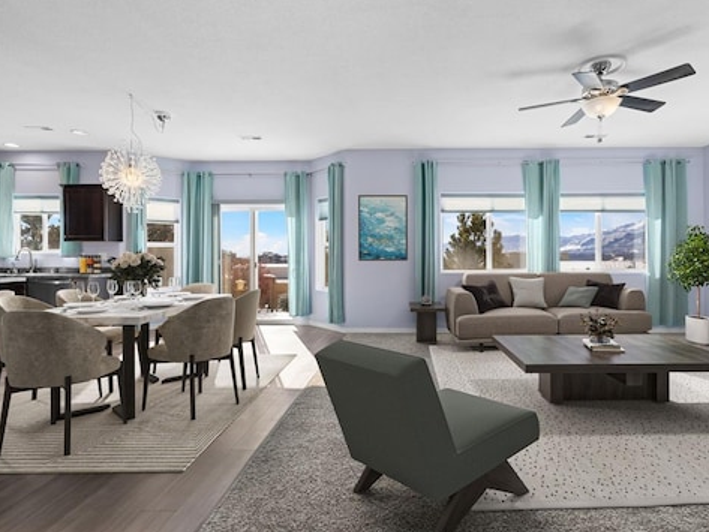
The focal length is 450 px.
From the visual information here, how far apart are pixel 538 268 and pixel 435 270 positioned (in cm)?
151

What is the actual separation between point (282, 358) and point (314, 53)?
10.4ft

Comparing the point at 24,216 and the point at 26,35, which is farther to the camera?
the point at 24,216

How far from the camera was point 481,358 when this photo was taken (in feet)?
16.4

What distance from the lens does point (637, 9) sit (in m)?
2.68

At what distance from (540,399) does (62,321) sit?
3.32 metres

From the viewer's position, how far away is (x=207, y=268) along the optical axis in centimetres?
758

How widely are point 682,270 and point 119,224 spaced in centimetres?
789

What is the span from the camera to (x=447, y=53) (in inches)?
135

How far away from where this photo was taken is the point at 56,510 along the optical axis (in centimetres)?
228

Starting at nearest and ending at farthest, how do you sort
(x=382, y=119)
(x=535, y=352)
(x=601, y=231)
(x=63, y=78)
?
1. (x=535, y=352)
2. (x=63, y=78)
3. (x=382, y=119)
4. (x=601, y=231)

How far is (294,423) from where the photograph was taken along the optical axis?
3.24 meters

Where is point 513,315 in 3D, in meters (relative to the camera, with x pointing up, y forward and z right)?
(-0.59, 5.21, 1.89)

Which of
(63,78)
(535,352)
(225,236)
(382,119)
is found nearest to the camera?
(535,352)

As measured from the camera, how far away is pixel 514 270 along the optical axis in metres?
6.67

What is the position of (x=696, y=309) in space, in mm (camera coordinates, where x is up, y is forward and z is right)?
(-621, 5984, 4856)

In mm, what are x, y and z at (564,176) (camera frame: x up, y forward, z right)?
(1336, 6448, 3132)

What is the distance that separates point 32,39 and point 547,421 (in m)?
4.55

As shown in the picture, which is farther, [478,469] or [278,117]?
[278,117]

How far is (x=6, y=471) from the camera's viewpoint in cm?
270

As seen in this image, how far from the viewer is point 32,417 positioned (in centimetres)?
350

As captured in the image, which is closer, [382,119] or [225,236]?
[382,119]

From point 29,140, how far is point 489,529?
24.2 feet
